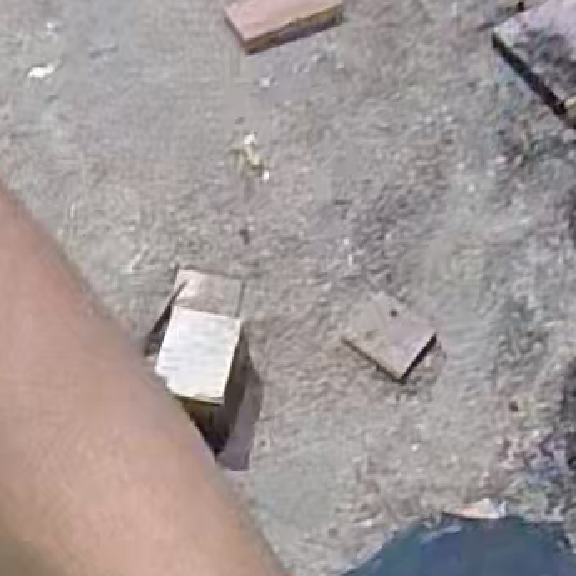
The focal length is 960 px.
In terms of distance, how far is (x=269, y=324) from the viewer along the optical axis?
525mm

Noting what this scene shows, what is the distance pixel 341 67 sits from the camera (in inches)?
24.58

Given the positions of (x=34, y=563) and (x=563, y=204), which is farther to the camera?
(x=563, y=204)

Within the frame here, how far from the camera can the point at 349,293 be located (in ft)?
1.767

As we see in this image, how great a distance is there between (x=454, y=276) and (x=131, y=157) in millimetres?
221

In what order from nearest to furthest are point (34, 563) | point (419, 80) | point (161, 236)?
point (34, 563) → point (161, 236) → point (419, 80)

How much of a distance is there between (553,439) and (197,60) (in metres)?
0.341

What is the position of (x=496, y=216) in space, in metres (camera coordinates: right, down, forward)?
(0.123, -0.042, 0.563)

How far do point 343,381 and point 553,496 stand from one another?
0.391ft

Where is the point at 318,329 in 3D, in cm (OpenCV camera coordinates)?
(1.6, 2.2, 52.4)

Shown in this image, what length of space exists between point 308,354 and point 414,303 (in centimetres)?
6.6

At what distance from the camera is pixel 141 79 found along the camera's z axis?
2.086ft

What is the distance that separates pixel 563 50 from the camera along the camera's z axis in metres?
0.600

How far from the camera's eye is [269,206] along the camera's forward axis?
570mm

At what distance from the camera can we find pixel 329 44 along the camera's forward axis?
0.636 metres

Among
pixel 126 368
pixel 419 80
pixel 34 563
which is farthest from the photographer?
pixel 419 80

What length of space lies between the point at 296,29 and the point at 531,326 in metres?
0.267

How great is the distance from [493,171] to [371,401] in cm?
17.4

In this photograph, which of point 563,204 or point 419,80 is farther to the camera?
point 419,80

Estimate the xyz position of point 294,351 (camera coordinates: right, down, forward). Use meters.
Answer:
(0.004, 0.034, 0.520)

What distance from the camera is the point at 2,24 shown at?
2.355 ft

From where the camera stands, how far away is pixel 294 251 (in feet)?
1.814

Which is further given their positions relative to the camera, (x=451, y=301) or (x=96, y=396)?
(x=451, y=301)
